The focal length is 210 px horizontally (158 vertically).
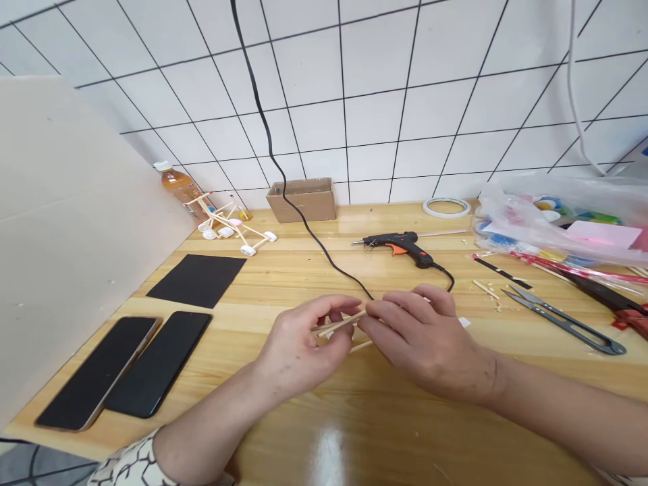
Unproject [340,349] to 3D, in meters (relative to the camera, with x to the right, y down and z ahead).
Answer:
(0.013, 0.120, 0.180)

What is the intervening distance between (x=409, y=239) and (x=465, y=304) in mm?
159

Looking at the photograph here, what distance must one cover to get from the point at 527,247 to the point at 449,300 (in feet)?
0.960

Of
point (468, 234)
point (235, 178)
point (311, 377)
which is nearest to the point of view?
point (311, 377)

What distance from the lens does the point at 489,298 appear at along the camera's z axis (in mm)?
318

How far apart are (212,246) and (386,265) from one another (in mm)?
417

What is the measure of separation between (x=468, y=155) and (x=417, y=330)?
1.515 feet

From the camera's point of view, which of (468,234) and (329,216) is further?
(329,216)

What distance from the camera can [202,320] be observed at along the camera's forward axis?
1.072ft

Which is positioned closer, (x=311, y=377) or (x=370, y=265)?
(x=311, y=377)

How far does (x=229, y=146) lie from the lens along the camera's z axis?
0.438 meters

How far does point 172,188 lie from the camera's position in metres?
0.439

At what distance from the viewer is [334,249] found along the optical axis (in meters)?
0.427

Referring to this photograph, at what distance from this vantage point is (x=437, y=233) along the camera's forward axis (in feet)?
1.442

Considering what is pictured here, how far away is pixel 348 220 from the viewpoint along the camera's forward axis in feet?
1.667

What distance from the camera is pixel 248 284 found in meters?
0.387

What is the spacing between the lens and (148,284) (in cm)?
41.5

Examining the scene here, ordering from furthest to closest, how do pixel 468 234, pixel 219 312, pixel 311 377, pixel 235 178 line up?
pixel 235 178
pixel 468 234
pixel 219 312
pixel 311 377

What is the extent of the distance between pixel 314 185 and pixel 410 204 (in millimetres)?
244

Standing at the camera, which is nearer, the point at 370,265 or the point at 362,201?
the point at 370,265

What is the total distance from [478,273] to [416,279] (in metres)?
0.096

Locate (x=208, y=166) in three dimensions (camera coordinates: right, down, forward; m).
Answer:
(-0.280, -0.244, 0.489)

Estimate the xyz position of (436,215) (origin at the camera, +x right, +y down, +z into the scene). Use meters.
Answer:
(0.247, -0.082, 0.487)
